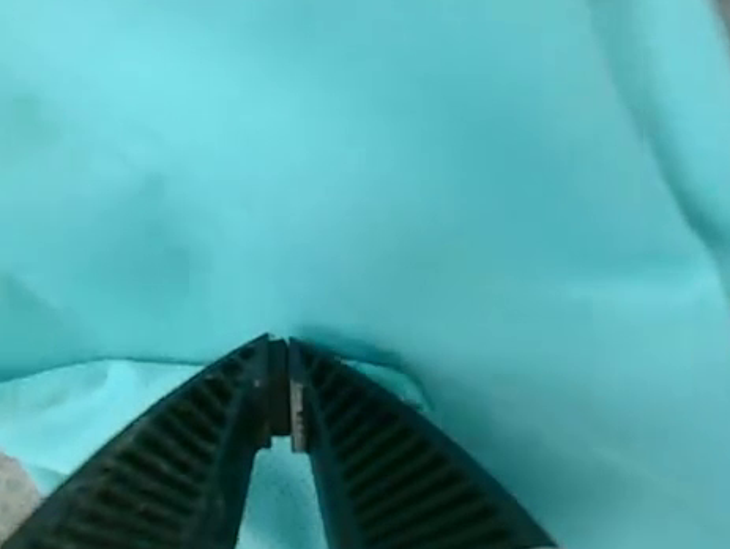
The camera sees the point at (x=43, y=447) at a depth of 6.1 in.
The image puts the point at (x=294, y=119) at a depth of 4.4 in.
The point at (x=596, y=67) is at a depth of 3.8 in.
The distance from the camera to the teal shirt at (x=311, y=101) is 4.3 in.
